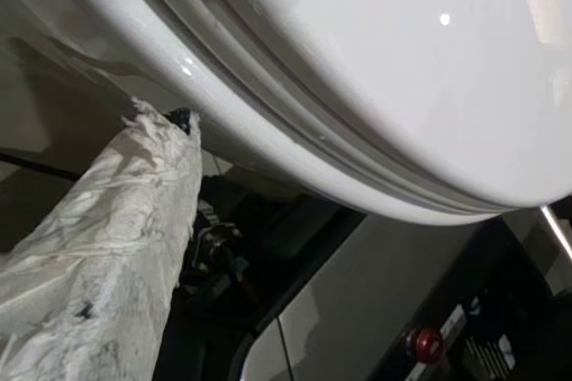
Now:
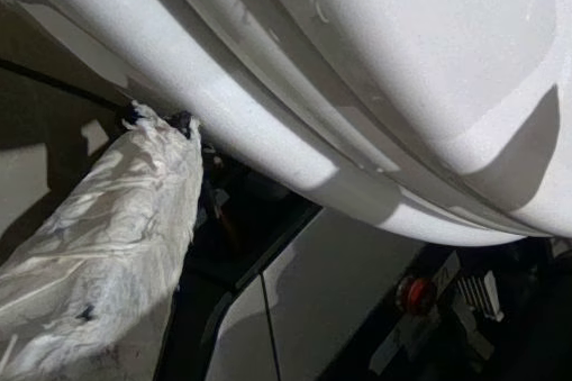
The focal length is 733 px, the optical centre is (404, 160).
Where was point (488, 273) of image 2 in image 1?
[501, 338]
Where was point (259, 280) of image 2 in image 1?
[276, 326]
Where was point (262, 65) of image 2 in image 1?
[237, 64]
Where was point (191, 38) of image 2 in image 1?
[191, 49]
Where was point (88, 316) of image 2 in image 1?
on the gripper
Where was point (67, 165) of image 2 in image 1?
hidden
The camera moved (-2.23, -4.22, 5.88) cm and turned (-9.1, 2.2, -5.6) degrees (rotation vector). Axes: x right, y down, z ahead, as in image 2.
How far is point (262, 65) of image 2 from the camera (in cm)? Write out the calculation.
Same point in image 1: (237, 64)
Lens distortion: small
Corrected for the turn = (237, 64) rotated by (9.1, -2.2, 5.6) degrees = (217, -78)
Parallax in y = -78 - 65 = -143 px
Pixels from centre = -78 - 160 = -238 px
Depth = (focal length * move down - pixels from centre * move ahead) / parallax = (733 * (-4.22) - (-238) * 5.88) / (-143) = (-3093.26 - (-1399.44)) / (-143) = -1693.82 / (-143) = 11.8 cm
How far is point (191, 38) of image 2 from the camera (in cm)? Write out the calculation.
Same point in image 1: (191, 49)
Lens distortion: small
Corrected for the turn = (191, 49) rotated by (9.1, -2.2, 5.6) degrees = (169, -99)
Parallax in y = -99 - 38 = -137 px
Pixels from centre = -99 - 160 = -259 px
Depth = (focal length * move down - pixels from centre * move ahead) / parallax = (733 * (-4.22) - (-259) * 5.88) / (-137) = (-3093.26 - (-1522.92)) / (-137) = -1570.34 / (-137) = 11.5 cm
